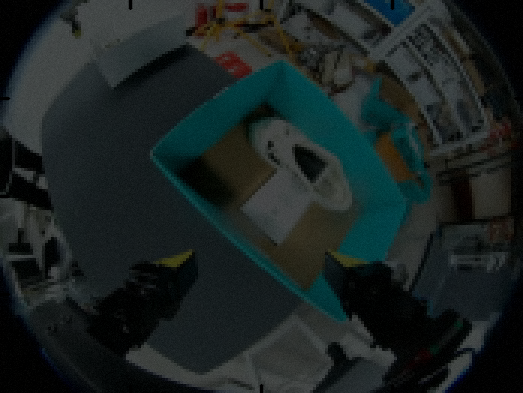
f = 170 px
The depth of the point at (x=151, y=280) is 6 cm.
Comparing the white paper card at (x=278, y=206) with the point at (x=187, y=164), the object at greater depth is the white paper card at (x=278, y=206).
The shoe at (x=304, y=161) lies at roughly 31 cm from the camera.
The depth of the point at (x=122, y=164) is 30 cm.
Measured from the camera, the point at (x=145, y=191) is 31 cm away.
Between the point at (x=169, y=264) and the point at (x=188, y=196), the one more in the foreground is the point at (x=169, y=264).
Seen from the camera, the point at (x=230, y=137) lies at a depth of 36 cm.
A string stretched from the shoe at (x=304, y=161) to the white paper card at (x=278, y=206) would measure 12 cm.
